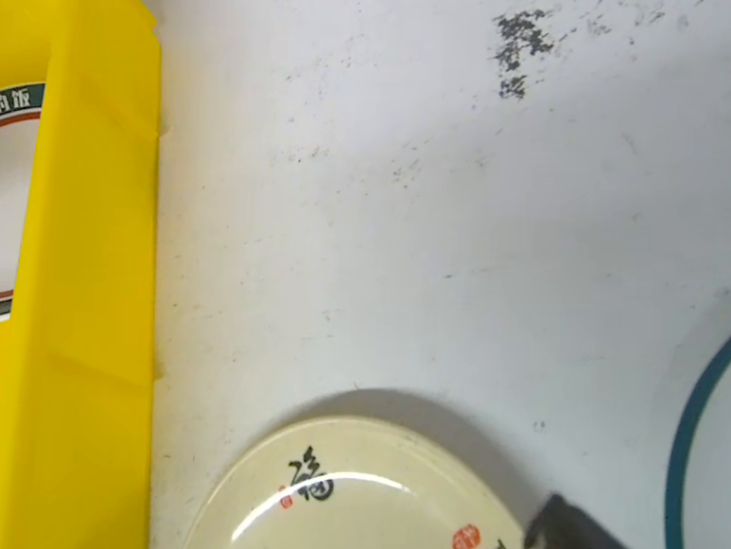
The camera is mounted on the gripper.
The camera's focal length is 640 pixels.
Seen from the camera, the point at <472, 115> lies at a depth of 0.310 meters.
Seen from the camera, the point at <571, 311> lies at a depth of 0.267 meters.
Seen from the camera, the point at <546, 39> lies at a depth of 0.308 meters.
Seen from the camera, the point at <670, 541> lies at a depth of 0.220 meters.
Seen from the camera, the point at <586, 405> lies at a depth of 0.256 meters.
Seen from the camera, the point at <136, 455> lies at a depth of 0.297 meters.
